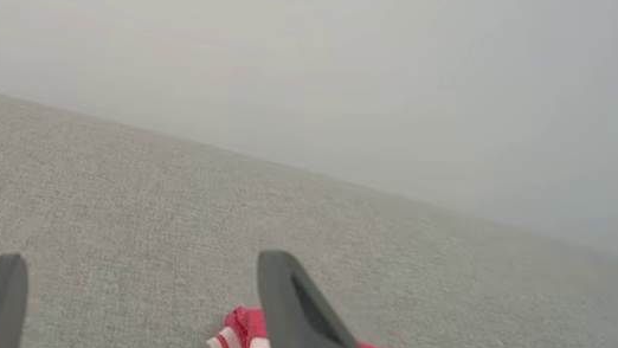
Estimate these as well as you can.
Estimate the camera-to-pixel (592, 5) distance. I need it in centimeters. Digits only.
63.2

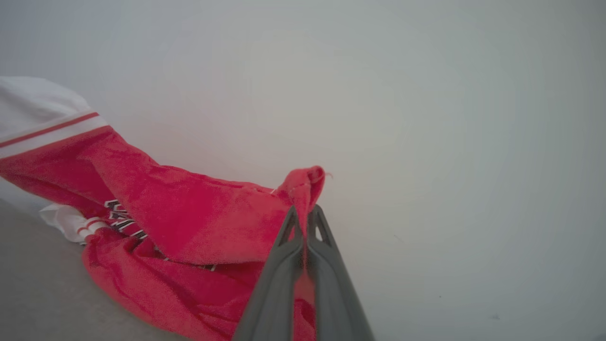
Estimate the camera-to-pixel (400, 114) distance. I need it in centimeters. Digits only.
29.6

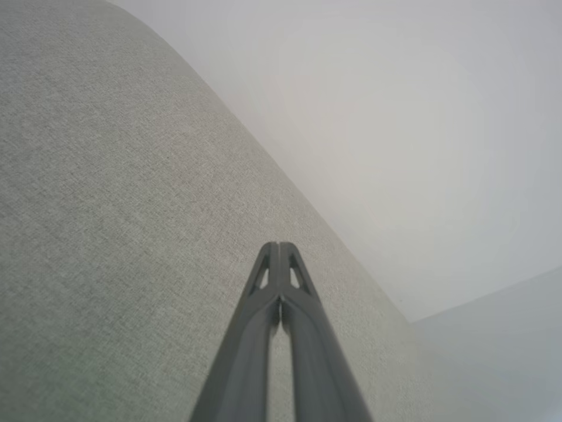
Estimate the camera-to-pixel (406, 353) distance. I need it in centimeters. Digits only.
37.8

